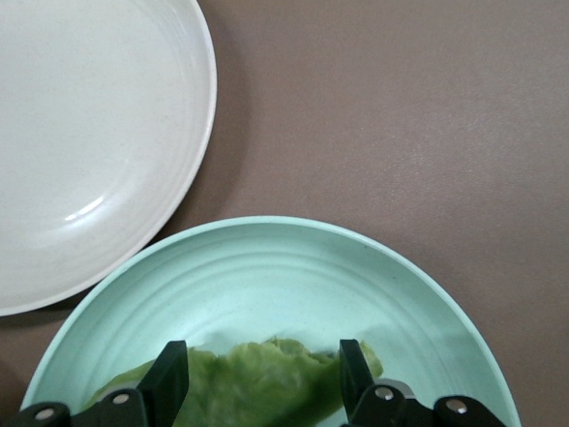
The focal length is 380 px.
Q: Is the spot at pixel column 194, row 153 less than 0.07m out from the lens? (yes/no)
A: No
Q: So how far away from us is the spot at pixel column 490, row 392 in this picture (meters)?
A: 0.138m
Q: If I drew a straight line from the spot at pixel column 194, row 153 to the lettuce at pixel column 252, row 394, how long would it be (meters)?
A: 0.102m
Q: Tell me the distance from the camera to the mint-green plate at pixel column 267, row 274. Answer in meters.
A: 0.161m
